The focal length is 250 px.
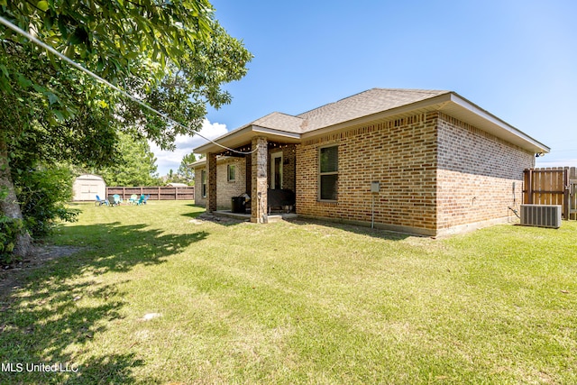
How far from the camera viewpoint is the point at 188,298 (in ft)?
10.4

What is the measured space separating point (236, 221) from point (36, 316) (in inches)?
262

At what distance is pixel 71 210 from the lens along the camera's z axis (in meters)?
6.66

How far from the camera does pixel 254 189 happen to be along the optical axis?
864 cm

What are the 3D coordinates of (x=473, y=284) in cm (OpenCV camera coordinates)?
(257, 128, 343)

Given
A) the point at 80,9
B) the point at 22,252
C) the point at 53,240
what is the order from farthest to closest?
1. the point at 53,240
2. the point at 22,252
3. the point at 80,9

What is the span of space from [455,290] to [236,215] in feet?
26.7

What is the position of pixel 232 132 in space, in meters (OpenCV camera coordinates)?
(-2.28, -2.45, 10.01)

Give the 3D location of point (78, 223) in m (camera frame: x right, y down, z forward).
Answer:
(-8.67, 1.27, 10.21)

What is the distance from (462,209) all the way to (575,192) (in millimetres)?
6944

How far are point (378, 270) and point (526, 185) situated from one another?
36.7 ft

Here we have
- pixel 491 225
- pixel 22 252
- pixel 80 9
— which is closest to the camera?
pixel 80 9

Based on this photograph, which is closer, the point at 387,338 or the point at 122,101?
the point at 387,338

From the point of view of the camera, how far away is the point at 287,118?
10.8m

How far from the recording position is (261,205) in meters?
8.63

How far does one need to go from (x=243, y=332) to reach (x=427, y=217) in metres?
5.33

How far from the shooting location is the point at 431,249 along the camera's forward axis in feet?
16.6

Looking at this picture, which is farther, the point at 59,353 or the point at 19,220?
the point at 19,220

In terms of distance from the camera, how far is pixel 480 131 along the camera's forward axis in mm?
7633

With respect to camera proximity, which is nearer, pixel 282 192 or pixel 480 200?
pixel 480 200

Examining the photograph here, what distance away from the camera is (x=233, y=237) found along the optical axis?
22.3ft

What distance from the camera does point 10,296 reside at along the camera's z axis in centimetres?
328

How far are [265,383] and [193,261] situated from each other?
11.7 ft
